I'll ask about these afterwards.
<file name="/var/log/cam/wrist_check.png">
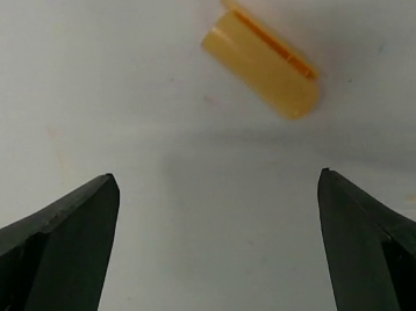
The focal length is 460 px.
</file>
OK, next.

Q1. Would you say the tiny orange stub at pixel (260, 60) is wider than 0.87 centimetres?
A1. Yes.

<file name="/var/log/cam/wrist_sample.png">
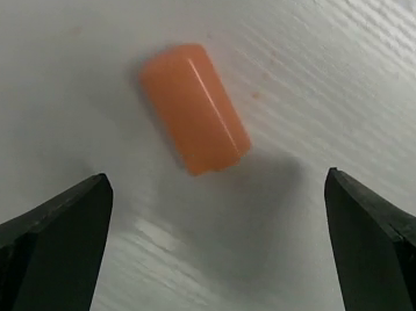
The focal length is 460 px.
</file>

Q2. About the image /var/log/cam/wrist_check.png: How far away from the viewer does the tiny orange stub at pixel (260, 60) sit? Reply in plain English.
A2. I'd say 15.2 centimetres.

